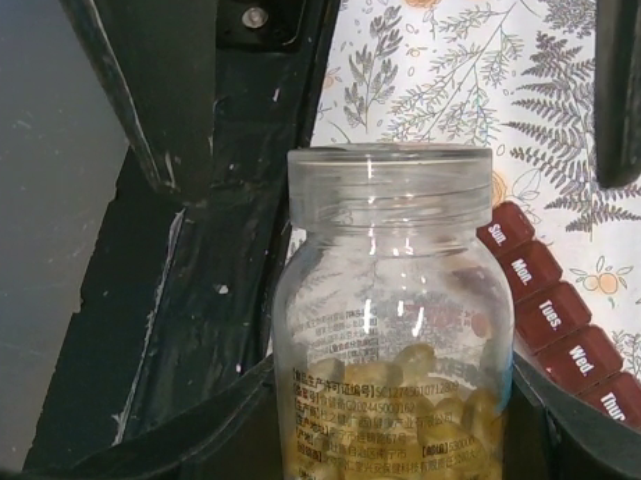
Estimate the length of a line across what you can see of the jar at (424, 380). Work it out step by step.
Real size ≈ 4.7 cm
Edges: (277, 380), (509, 380)
Size in the image = 509 - 277 = 232 px
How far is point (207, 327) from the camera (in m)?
0.34
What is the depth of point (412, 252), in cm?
9.7
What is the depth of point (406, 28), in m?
0.40
